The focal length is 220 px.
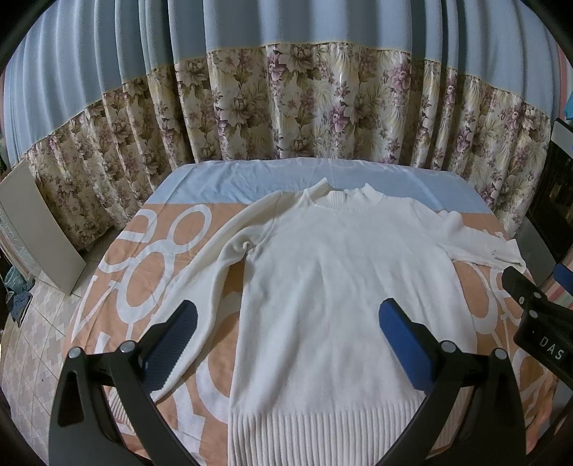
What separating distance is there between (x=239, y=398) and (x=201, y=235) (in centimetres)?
31.4

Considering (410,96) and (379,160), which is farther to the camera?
(379,160)

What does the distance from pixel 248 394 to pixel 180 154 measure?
0.899m

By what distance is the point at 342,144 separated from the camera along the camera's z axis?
2.420 ft

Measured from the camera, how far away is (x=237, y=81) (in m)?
0.640

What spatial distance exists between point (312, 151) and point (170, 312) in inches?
32.10

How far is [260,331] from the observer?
270mm

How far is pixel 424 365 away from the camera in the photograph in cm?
5.9

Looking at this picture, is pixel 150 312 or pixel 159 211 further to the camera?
pixel 159 211

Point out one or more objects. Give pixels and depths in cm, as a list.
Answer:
- table [143,272]: 35.5 cm
- white sweater [322,286]: 31.9 cm

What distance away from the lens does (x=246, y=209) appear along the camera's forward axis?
40.7 cm

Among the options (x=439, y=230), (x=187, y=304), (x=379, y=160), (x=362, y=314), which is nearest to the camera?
(x=187, y=304)

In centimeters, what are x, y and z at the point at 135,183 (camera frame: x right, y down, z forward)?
(-79.0, -26.9, 93.0)

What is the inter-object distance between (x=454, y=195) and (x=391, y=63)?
48.3 centimetres

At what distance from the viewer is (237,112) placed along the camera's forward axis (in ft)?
2.350

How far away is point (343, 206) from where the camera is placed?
1.517 feet

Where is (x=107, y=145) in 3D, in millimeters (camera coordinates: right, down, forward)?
(-954, -476, 806)

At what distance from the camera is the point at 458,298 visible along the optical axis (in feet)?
0.889
